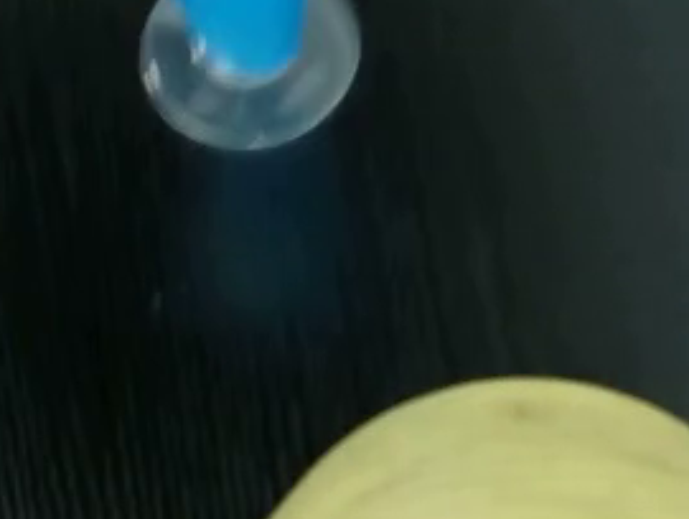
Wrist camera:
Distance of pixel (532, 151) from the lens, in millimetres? 352 mm
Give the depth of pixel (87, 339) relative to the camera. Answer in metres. 0.334 m
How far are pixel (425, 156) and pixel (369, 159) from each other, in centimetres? 1.3 cm
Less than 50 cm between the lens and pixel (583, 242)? Yes
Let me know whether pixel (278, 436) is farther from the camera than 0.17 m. Yes
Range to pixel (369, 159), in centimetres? 35.1 cm
